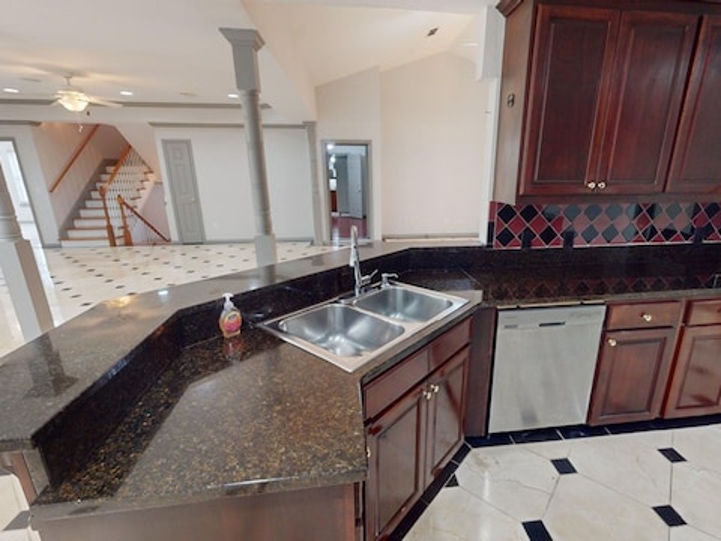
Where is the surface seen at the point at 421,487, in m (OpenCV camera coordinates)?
(0.28, 0.97, 1.65)

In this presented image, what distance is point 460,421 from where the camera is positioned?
191 centimetres

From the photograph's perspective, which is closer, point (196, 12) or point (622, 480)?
point (622, 480)

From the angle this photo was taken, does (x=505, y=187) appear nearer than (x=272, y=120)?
Yes

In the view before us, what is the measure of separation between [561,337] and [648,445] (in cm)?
86

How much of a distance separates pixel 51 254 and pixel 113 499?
825 cm

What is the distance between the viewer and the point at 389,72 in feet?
21.5

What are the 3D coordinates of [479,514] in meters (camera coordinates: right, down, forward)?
(0.56, 1.13, 1.68)

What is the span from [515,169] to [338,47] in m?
3.39

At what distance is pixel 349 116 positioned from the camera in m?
6.39

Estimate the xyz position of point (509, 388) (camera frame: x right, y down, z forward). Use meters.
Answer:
(0.83, 0.65, 1.98)

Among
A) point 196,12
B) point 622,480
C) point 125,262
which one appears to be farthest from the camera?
point 125,262

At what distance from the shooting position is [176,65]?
12.9 feet

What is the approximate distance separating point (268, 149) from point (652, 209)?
6385 mm

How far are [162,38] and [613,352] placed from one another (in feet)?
12.4

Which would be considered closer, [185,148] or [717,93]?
[717,93]

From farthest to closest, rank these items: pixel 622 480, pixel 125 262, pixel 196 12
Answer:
pixel 125 262 > pixel 196 12 > pixel 622 480

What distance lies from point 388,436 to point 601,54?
2.04 m

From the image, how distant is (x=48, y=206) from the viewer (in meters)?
7.69

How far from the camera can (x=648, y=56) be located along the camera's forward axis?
1747mm

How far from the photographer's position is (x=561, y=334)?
6.22 ft

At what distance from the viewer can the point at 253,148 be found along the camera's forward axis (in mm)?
3097

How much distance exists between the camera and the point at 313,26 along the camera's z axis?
3.50 m
